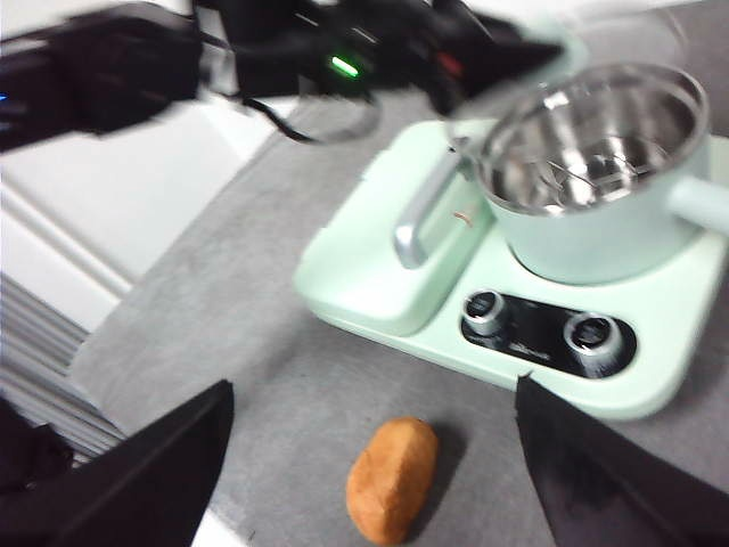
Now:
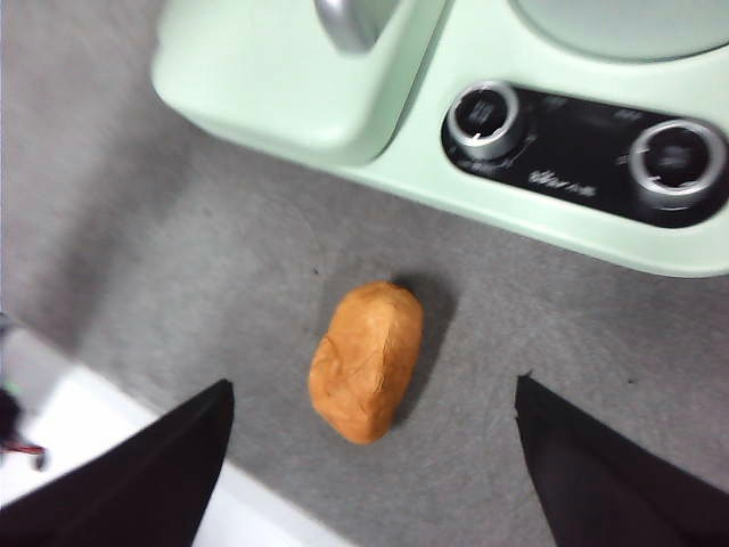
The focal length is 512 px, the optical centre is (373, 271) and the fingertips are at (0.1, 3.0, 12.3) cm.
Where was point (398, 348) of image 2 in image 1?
[414, 460]
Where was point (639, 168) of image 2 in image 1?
[570, 338]
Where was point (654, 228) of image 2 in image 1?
[584, 379]
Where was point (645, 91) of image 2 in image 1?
[579, 300]
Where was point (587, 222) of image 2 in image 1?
[544, 375]
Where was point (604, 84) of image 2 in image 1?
[557, 296]
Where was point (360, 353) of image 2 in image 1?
[385, 461]
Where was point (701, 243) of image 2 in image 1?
[613, 388]
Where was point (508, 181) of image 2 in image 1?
[497, 349]
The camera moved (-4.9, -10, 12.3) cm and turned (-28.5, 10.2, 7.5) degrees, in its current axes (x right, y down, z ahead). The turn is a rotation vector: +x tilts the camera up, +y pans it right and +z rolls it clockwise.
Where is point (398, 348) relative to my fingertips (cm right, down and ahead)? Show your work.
Same point in image 1: (414, 460)
Lens distortion: small
Without the rotation = (414, 460) rotated by (28.5, -10.2, -7.5) degrees = (328, 196)
Shift in y = 196 − 348 = -152 px
Pixels from centre = 196 − 271 = -75 px
Depth = (focal length × move down − pixels from centre × move ahead) ÷ shift = (512 × (-10) − (-75) × 12.3) ÷ (-152) = (-5120 − (-922.5)) ÷ (-152) = -4197.5 ÷ (-152) = 27.6 cm
Right of the camera = (x − centre x) × depth ÷ focal length = (398 − 373) × 27.6 ÷ 512 = 1.3 cm
Down from the camera = (y − centre y) × depth ÷ focal length = (348 − 271) × 27.6 ÷ 512 = 4.2 cm
Offset = (right, down, depth) − fingertips = (1.3, 4.2, 27.6) − (0.1, 3.0, 12.3) = (1.2, 1.2, 15.3) cm
Between the fingers? no
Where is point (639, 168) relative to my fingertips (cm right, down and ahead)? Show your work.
Same point in image 1: (570, 338)
Lens distortion: small
Without the rotation = (570, 338) rotated by (28.5, -10.2, -7.5) degrees = (470, 56)
Shift in x = 470 − 639 = -169 px
Pixels from centre = 470 − 373 = 97 px
Depth = (focal length × move right − pixels from centre × move ahead) ÷ shift = (512 × (-4.9) − 97 × 12.3) ÷ (-169) = (-2508.8 − 1193.1) ÷ (-169) = -3701.9 ÷ (-169) = 21.9 cm
Right of the camera = (x − centre x) × depth ÷ focal length = (639 − 373) × 21.9 ÷ 512 = 11.4 cm
Down from the camera = (y − centre y) × depth ÷ focal length = (168 − 271) × 21.9 ÷ 512 = -4.4 cm
Offset = (right, down, depth) − fingertips = (11.4, -4.4, 21.9) − (0.1, 3.0, 12.3) = (11.3, -7.4, 9.6) cm
Between the fingers? no
